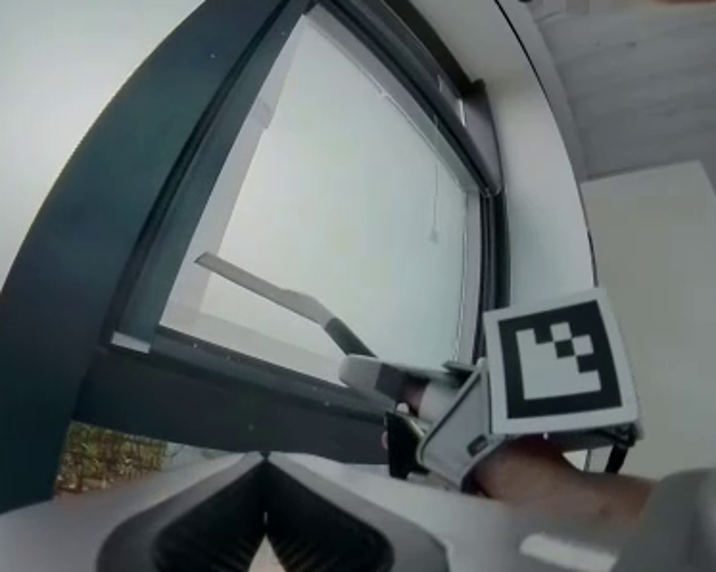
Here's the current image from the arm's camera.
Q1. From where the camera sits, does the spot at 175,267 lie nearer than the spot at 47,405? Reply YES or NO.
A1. NO.

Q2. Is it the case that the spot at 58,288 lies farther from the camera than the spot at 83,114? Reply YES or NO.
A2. NO.

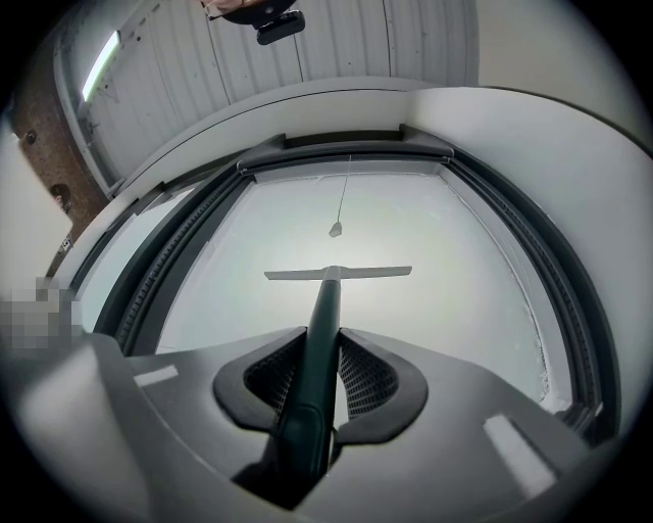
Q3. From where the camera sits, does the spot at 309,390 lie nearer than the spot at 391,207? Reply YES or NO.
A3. YES.

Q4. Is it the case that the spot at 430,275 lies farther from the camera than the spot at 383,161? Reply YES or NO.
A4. NO.

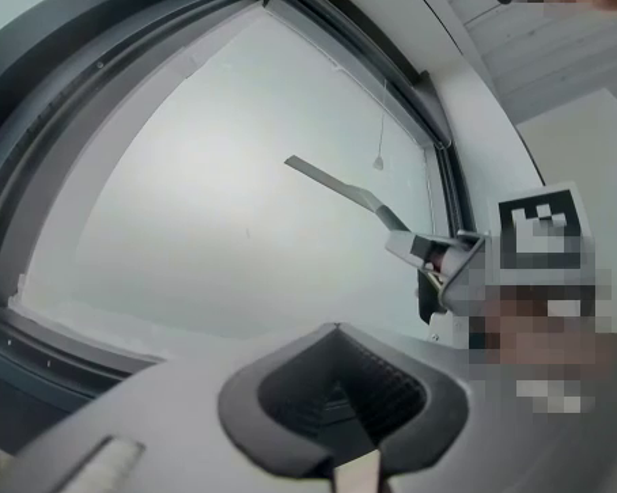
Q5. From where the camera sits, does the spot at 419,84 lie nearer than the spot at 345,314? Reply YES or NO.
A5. NO.

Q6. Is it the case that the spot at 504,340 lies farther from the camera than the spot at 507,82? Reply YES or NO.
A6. NO.

